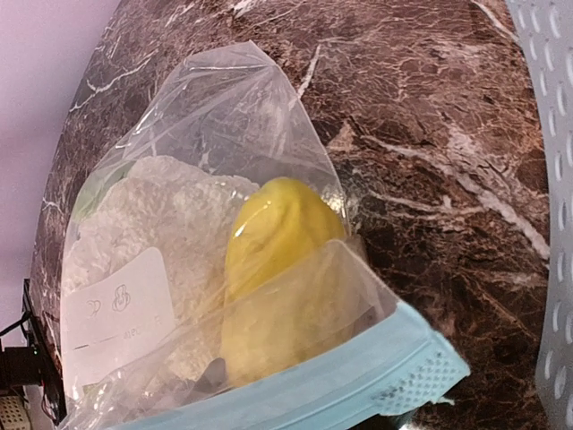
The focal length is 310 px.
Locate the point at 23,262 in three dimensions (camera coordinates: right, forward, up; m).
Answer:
(-0.513, 0.467, -0.095)

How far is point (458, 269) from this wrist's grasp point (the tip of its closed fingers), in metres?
0.074

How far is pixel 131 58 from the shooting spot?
29.8 cm

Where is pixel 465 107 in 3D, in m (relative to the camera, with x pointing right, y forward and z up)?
(0.077, 0.105, 0.045)

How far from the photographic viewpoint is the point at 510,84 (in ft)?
0.307

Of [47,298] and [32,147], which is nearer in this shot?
[47,298]

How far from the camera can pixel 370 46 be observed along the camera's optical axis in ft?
0.436

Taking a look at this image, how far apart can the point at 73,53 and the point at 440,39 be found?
1.892 ft

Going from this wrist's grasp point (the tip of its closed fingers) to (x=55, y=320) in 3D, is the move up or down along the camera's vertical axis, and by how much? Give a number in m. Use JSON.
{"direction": "down", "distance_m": 0.091}

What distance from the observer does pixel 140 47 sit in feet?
0.952

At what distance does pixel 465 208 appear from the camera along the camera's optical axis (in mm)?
101

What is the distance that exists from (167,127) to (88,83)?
30.8 cm

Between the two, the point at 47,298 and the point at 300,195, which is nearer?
the point at 300,195

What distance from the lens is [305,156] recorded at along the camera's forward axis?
0.470ft

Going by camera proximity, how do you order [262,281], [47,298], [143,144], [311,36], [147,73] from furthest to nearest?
[47,298]
[147,73]
[143,144]
[311,36]
[262,281]

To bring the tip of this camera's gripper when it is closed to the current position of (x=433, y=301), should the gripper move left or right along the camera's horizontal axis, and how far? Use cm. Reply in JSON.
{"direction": "right", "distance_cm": 5.8}

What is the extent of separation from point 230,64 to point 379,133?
0.392ft

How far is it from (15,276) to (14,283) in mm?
18

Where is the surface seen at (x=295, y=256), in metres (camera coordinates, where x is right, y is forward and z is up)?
(0.004, 0.077, -0.010)

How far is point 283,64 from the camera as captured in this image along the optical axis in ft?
0.533

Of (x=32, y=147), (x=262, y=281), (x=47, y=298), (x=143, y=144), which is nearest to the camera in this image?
(x=262, y=281)

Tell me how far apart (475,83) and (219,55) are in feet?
0.550

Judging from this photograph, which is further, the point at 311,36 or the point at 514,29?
the point at 311,36

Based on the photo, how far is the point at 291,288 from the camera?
0.074 meters

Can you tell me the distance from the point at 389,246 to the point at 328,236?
0.154 ft

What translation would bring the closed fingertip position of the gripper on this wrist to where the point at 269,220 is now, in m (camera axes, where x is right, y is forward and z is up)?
(-0.002, -0.015, 0.051)

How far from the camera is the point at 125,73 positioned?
0.972ft
